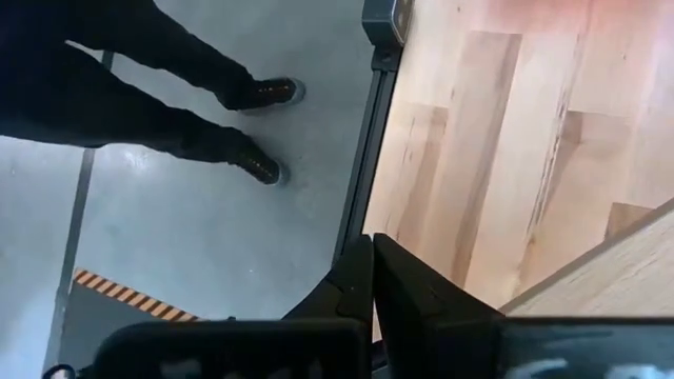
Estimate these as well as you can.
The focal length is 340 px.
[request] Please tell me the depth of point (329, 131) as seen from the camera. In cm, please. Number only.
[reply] 117.4
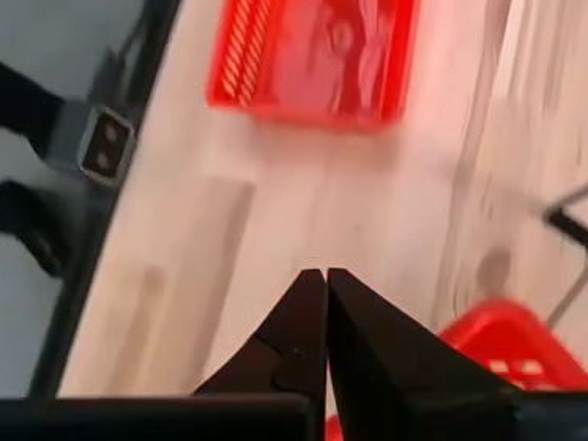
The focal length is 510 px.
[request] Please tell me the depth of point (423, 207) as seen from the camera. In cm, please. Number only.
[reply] 32.0
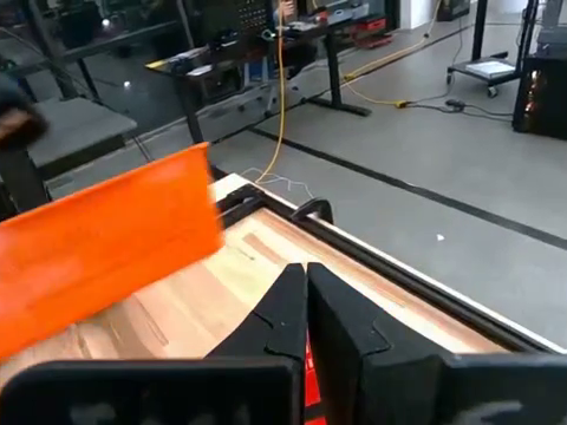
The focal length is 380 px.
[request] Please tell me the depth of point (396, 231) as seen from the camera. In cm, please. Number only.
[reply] 210.5
